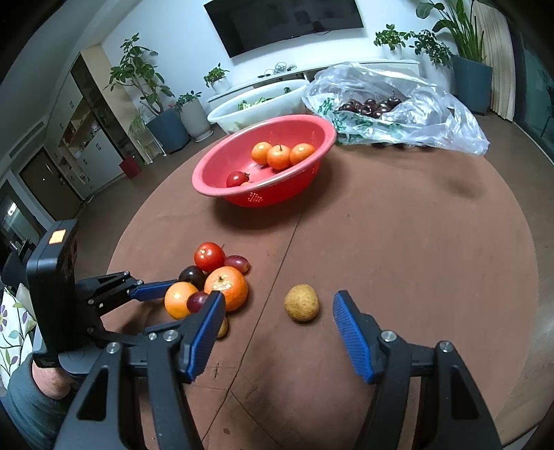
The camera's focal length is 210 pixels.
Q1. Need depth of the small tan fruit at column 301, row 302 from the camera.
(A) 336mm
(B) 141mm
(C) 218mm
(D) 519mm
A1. B

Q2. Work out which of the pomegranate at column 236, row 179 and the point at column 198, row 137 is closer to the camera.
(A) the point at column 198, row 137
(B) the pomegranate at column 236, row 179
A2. B

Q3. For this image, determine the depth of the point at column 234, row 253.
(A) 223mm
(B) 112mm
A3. A

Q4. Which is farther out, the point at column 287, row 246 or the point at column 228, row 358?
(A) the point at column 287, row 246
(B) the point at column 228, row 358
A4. A

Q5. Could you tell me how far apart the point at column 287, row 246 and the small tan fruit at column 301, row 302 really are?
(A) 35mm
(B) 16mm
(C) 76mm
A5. C

